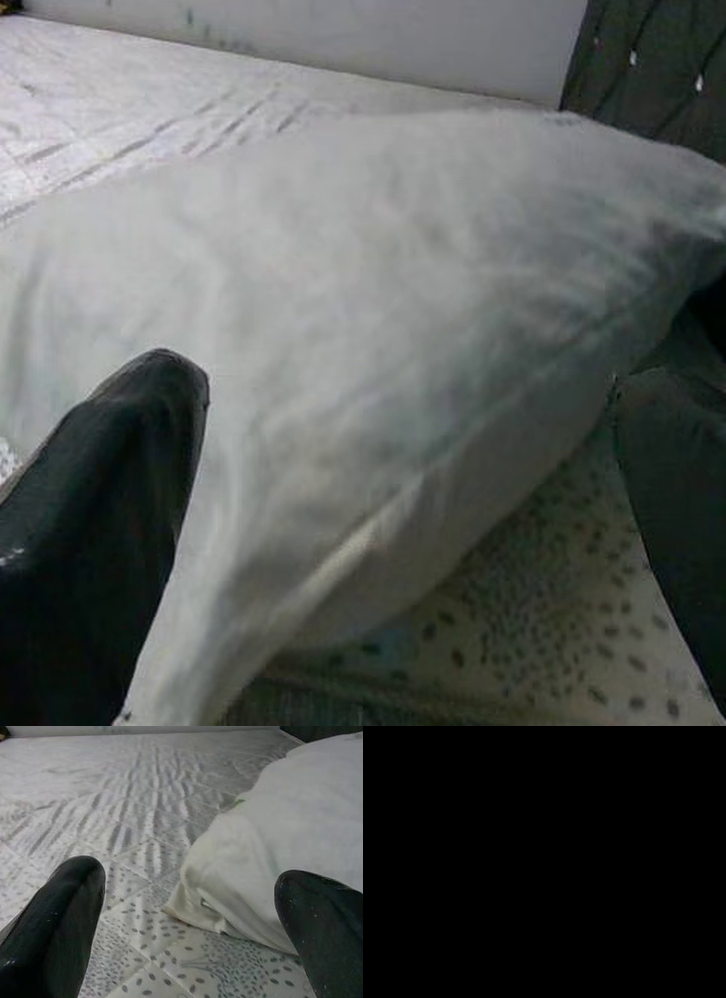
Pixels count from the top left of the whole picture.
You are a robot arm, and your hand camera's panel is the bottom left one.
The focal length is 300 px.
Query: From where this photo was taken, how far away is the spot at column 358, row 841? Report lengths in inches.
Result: 10.9 inches
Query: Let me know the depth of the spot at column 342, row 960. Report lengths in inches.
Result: 2.8 inches
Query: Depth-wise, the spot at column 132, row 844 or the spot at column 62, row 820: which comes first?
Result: the spot at column 132, row 844
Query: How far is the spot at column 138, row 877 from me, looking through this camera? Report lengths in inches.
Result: 18.0 inches
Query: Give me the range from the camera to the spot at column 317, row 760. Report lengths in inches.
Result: 16.7 inches
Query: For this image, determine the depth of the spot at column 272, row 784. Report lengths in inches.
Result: 15.8 inches
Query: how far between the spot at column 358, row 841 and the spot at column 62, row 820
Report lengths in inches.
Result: 21.6 inches
